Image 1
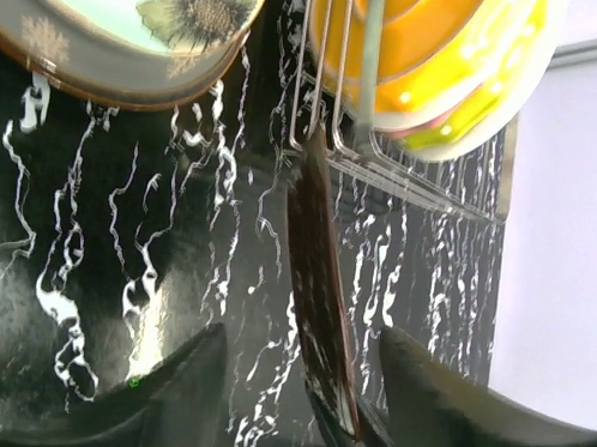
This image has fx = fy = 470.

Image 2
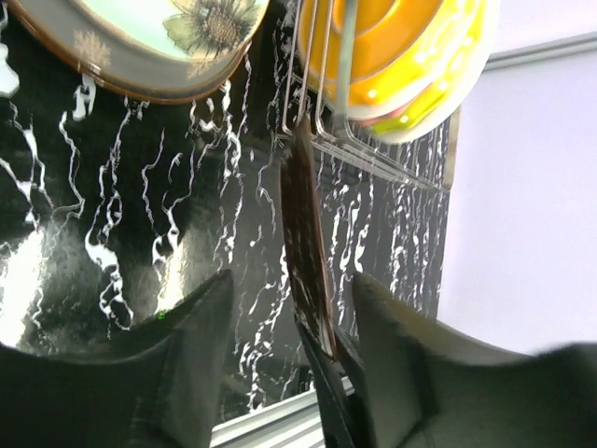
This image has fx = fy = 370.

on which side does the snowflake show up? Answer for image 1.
Left
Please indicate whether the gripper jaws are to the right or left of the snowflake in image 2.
Right
